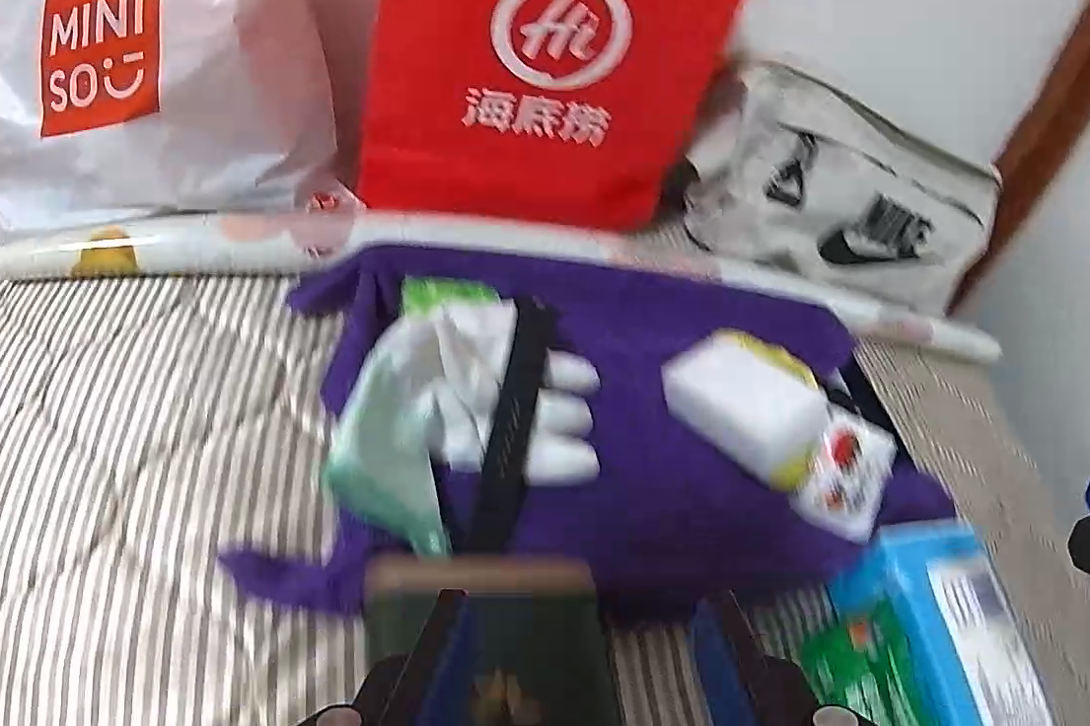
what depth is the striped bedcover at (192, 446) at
~24.9 cm.
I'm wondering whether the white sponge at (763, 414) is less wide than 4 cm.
No.
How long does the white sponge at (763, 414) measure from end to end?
~9.1 cm.
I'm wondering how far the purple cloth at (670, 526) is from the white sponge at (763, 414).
~7.3 cm.
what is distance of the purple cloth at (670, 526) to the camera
~29.9 cm.
